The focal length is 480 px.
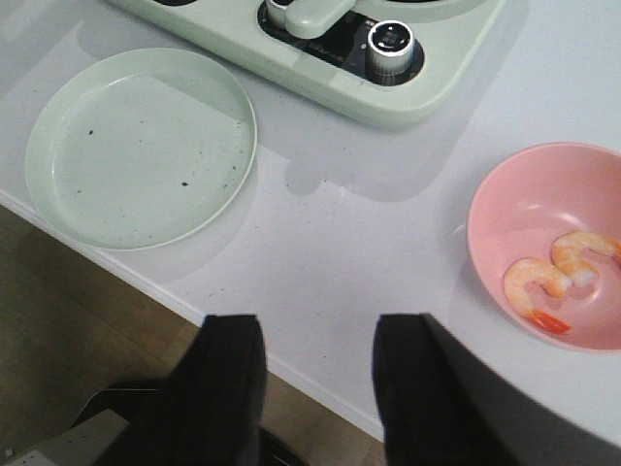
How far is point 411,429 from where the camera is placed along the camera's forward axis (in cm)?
7.7

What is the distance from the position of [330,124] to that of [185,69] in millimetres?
137

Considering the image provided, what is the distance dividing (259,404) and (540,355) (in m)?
0.288

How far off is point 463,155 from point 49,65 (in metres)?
0.383

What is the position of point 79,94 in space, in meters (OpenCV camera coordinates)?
(-0.198, -0.110, 0.417)

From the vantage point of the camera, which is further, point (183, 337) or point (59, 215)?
point (183, 337)

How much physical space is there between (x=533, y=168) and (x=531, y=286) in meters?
0.081

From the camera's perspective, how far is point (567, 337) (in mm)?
301

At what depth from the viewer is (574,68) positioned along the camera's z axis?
41.7cm

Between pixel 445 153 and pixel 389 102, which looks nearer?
pixel 389 102

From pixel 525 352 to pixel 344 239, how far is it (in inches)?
5.78

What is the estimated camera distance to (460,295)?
34.6 centimetres

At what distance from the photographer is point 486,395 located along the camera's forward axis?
7.8 centimetres

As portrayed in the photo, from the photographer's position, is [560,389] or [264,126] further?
[264,126]

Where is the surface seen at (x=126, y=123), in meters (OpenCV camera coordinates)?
(-0.155, -0.084, 0.411)

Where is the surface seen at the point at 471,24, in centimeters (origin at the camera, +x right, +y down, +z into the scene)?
(12.2, -14.7, 36.0)

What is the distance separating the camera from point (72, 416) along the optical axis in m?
1.091

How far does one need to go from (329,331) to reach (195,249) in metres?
0.119

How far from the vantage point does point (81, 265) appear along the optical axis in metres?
1.229

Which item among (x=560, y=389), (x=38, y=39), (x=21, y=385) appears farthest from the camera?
(x=21, y=385)

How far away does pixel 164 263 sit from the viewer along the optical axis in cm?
36.3

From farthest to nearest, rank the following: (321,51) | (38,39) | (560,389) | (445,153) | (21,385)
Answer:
(21,385), (38,39), (445,153), (321,51), (560,389)

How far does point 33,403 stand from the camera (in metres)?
1.108
